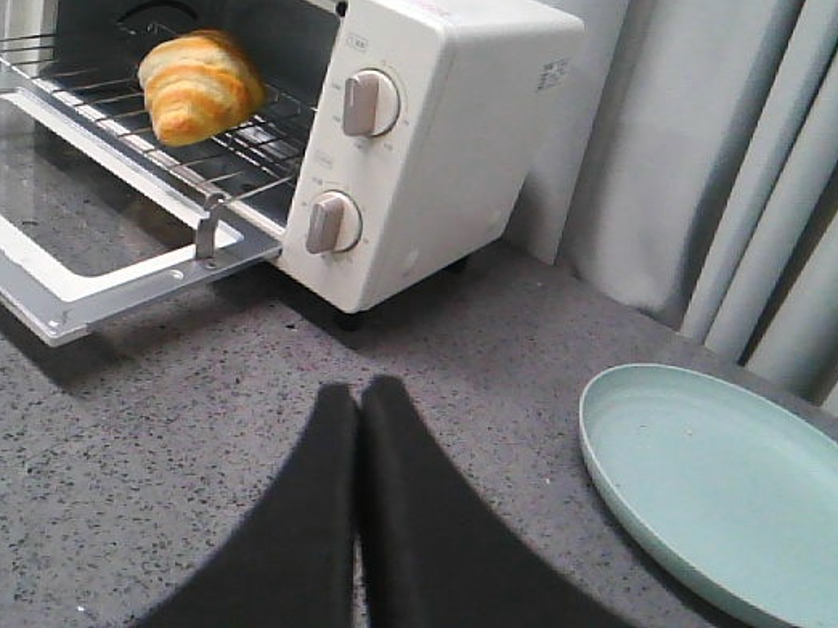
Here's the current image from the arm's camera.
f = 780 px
For a two-finger grasp, how wide is the bread @ column 199, row 81?
3.0 in

i need the depth for the oven @ column 431, row 118
16.6 in

